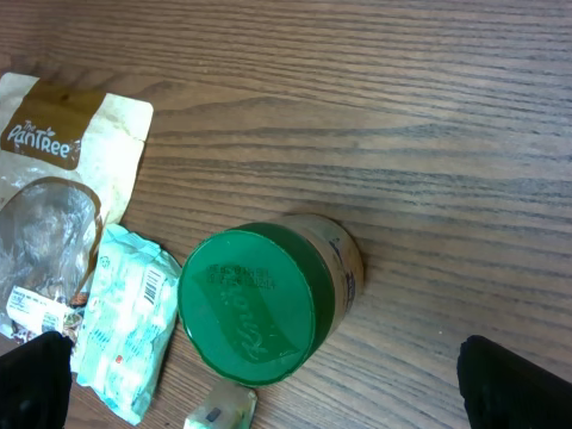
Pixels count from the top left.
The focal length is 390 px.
Q1. Is the green-lidded jar or the teal packet the nearer one? Answer in a sentence.
A1. Between the teal packet and the green-lidded jar, the nearer to the camera turns out to be the green-lidded jar.

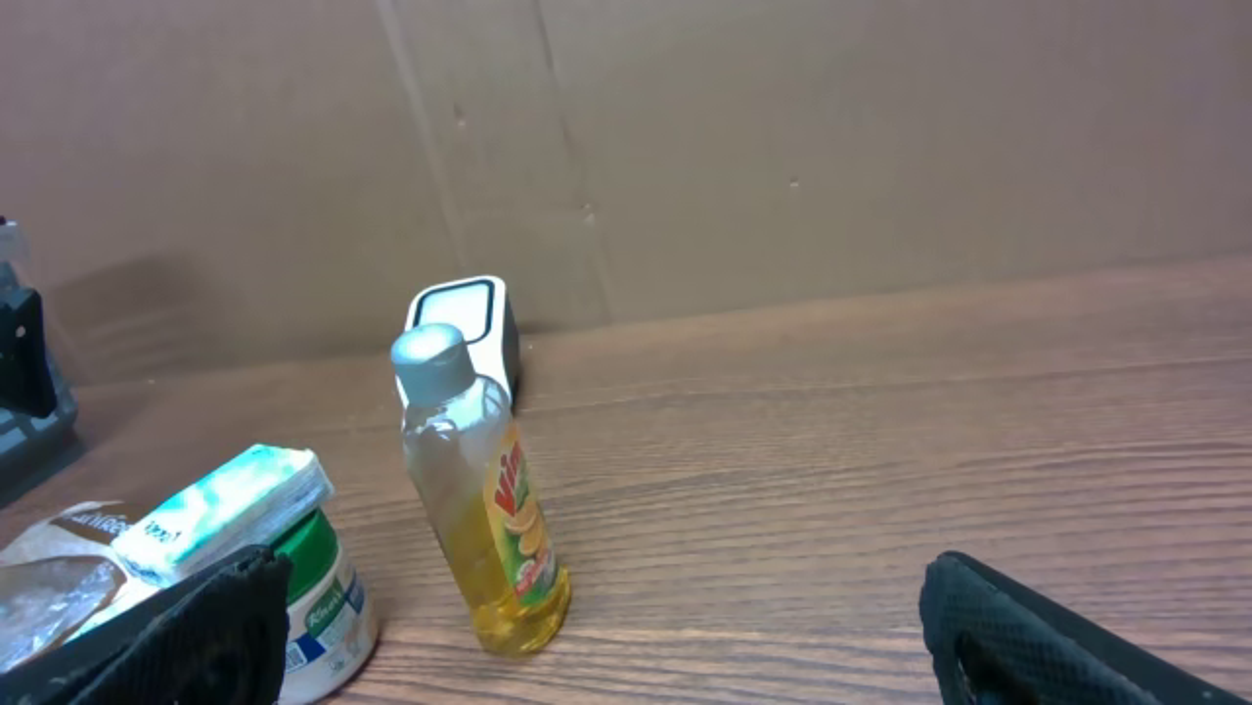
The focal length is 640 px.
Q2. Is the white barcode scanner or the yellow bottle the nearer one? Answer in a sentence.
A2. Between the yellow bottle and the white barcode scanner, the nearer to the camera turns out to be the yellow bottle.

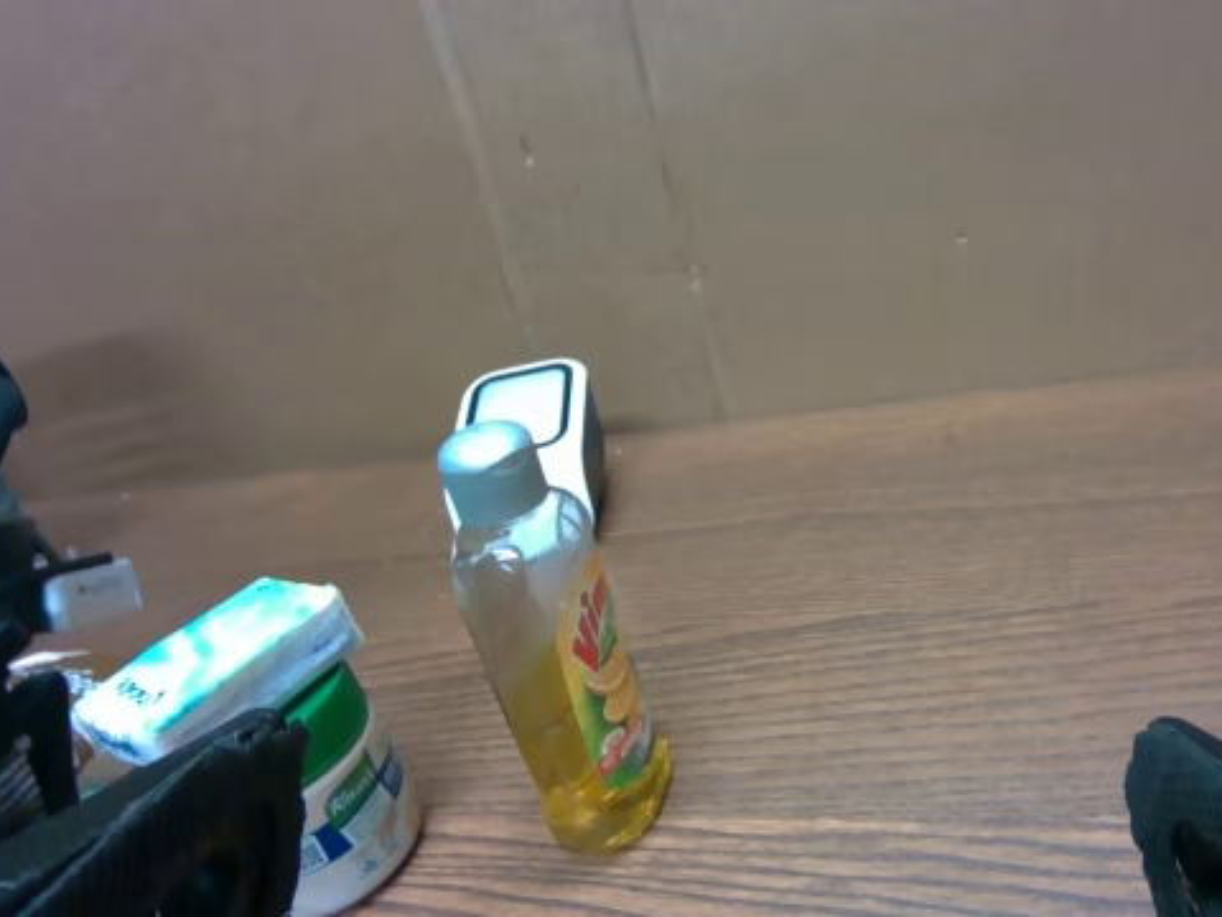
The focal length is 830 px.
Q3. Is the white barcode scanner or the yellow bottle the nearer one? Answer in a sentence.
A3. Between the yellow bottle and the white barcode scanner, the nearer to the camera turns out to be the yellow bottle.

